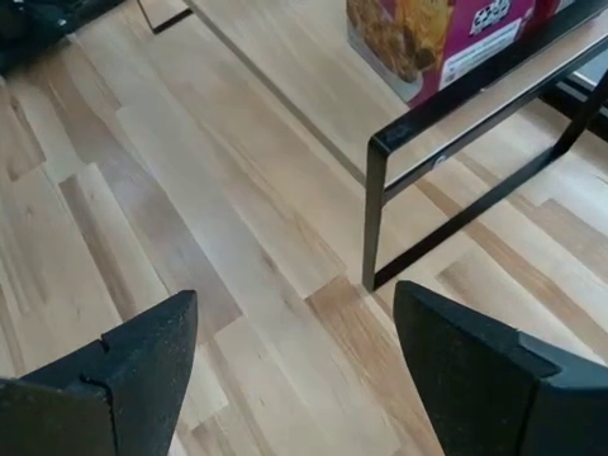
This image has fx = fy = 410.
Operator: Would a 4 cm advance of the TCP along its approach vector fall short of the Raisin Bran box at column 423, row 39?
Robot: Yes.
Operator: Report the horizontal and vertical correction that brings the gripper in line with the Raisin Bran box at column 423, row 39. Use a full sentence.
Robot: In the plane perpendicular to the gripper's axis, the tool must move to align with the Raisin Bran box at column 423, row 39 by 5.5 cm right and 6.9 cm up.
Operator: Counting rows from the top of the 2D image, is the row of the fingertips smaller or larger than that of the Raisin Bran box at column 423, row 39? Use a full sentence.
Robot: The row number is larger for the fingertips.
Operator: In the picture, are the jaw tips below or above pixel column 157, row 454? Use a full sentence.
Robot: The jaw tips appear above pixel column 157, row 454 in the picture.
